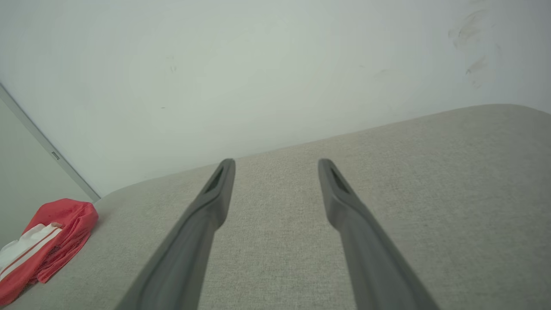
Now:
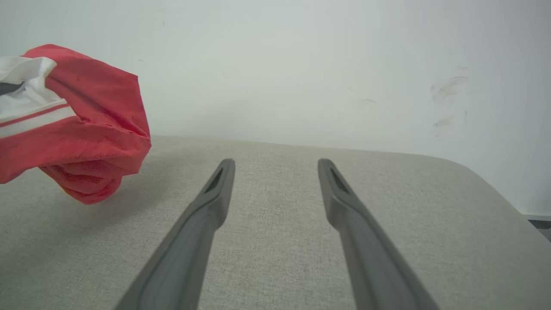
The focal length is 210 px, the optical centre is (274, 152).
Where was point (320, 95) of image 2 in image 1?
[332, 83]
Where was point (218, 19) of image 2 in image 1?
[215, 48]
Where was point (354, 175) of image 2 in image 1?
[388, 150]
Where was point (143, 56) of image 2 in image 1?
[164, 103]
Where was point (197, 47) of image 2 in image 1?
[205, 79]
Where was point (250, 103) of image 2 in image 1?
[267, 113]
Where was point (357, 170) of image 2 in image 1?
[391, 144]
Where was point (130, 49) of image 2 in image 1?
[152, 101]
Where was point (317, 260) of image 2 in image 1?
hidden
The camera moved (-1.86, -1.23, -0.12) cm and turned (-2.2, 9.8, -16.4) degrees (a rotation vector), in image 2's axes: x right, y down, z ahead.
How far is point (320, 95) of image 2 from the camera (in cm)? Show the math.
Same point in image 1: (332, 83)
Lens distortion: small
Corrected for the turn = (332, 83) rotated by (2.2, -9.8, 16.4) degrees = (313, 91)
Shift in x = 313 − 320 = -7 px, too small to triangulate
Estimated depth ≈ 56.5 cm
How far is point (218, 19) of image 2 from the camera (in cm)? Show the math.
Same point in image 1: (215, 48)
Lens distortion: small
Corrected for the turn = (215, 48) rotated by (2.2, -9.8, 16.4) degrees = (209, 13)
Shift in x = 209 − 218 = -9 px, too small to triangulate
Estimated depth ≈ 51.3 cm
